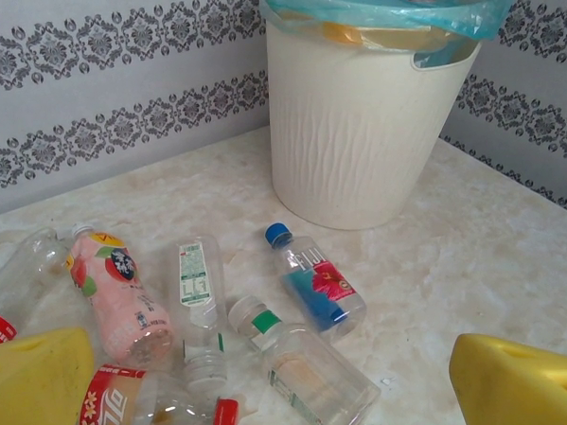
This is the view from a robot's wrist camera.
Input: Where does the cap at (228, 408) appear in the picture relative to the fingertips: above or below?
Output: Below.
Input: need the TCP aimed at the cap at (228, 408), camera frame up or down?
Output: down
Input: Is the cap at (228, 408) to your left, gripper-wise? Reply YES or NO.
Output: YES.
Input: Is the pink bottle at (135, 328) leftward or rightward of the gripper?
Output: left
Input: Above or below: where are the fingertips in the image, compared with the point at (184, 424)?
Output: Above.
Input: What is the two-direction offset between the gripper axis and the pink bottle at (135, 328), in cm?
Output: 12.7 to the left / 17.8 down
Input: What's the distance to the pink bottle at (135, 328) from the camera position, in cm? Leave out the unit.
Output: 34.8
